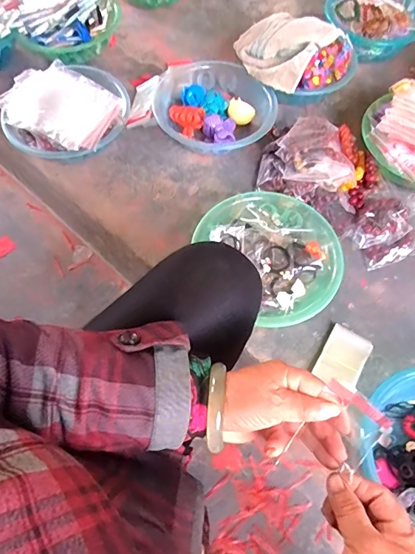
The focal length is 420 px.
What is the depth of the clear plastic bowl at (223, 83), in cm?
84.7
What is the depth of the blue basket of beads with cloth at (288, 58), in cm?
87.7
